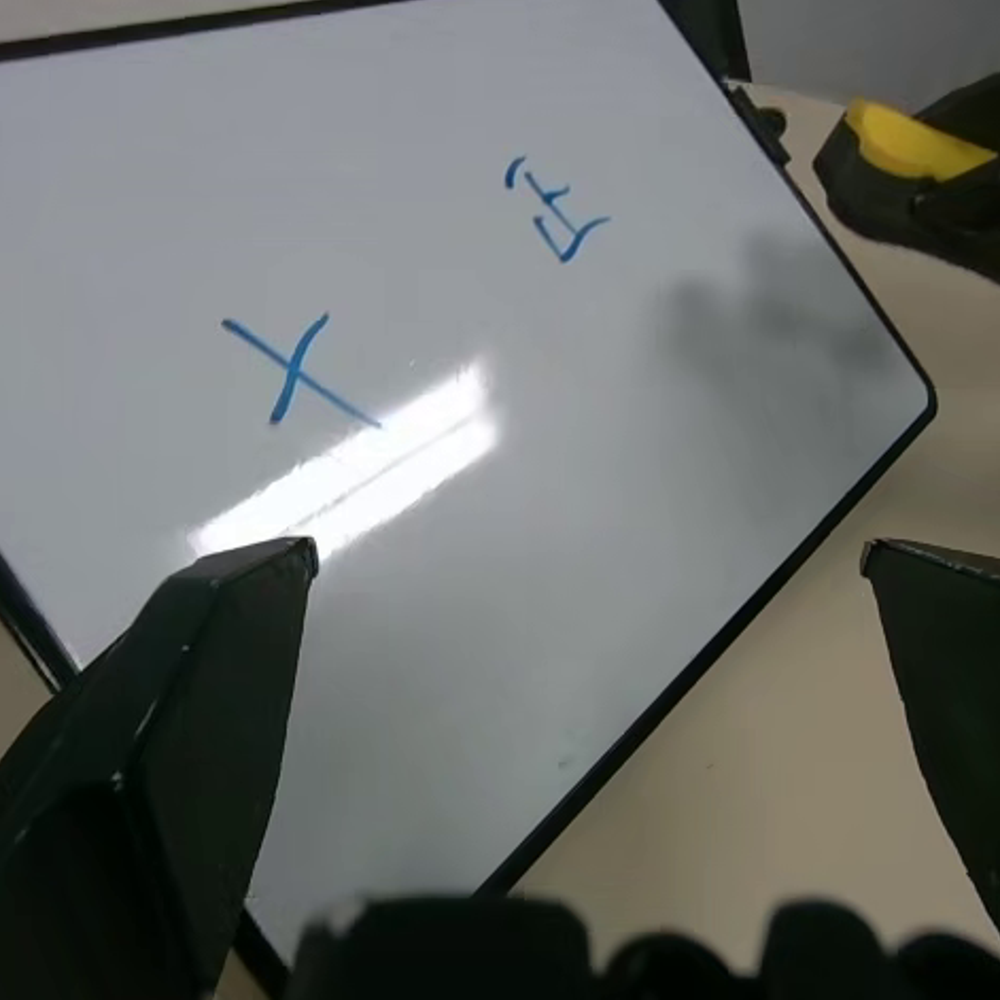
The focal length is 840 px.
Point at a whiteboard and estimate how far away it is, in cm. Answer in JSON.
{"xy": [124, 217], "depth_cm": 17.5}
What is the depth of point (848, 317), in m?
0.299
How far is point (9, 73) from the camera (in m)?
0.174
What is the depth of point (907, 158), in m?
0.204
